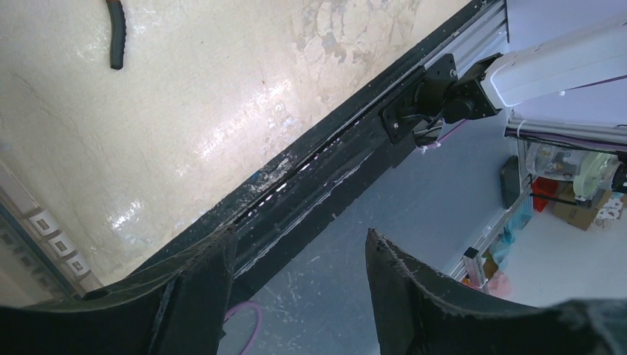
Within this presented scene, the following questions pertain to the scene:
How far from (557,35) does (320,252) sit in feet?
2.024

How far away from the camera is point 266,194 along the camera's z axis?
443 mm

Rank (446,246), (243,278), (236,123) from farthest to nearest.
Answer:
(446,246), (243,278), (236,123)

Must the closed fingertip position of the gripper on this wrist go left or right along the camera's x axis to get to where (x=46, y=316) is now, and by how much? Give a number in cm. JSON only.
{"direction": "left", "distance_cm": 2.9}

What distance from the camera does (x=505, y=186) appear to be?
0.834 m

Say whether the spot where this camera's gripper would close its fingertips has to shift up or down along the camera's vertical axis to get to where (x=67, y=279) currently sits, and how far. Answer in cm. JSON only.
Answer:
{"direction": "down", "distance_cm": 4.8}

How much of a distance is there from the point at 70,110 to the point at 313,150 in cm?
28.8

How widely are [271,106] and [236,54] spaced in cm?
7.5

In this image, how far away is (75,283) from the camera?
0.234 m

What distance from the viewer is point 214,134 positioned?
14.97 inches

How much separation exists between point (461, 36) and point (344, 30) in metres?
0.284

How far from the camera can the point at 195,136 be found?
36.8cm

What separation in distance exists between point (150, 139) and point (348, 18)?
30.9 centimetres

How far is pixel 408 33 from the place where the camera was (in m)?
0.519

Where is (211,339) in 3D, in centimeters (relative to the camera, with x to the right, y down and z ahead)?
(-3.8, 5.5, 11.0)

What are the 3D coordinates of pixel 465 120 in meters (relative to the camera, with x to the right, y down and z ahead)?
(0.309, -0.125, 0.665)

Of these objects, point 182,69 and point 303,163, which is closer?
point 182,69

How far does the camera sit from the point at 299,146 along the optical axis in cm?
45.6

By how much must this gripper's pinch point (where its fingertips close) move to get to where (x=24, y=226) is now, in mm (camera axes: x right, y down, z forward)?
(-187, 7, 60)

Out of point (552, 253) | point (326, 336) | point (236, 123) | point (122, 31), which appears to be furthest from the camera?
point (552, 253)

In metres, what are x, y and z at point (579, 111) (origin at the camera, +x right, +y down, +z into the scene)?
(0.553, -0.146, 0.665)

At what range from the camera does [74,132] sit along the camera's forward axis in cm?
30.2

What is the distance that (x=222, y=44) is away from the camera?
0.359 m

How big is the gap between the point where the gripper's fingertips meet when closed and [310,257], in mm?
376

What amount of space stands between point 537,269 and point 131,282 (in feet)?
9.359

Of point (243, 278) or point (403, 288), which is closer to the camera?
point (403, 288)
